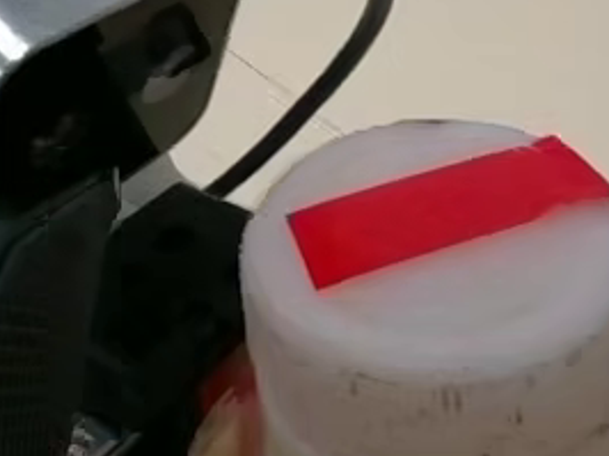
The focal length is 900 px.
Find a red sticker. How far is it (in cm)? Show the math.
Position in the image: (445, 202)
Edges: (296, 249), (595, 170)
Span in pixels = √((595 - 296)² + (249 - 170)²) = 309 px
True span ≈ 3.3 cm
Depth = focal length × true span / span in pixels = 900 × 3.3 / 309 = 9.6 cm
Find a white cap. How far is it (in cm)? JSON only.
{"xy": [436, 303], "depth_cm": 8.1}
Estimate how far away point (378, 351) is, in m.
0.078
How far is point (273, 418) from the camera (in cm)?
9.4
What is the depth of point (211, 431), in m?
0.120
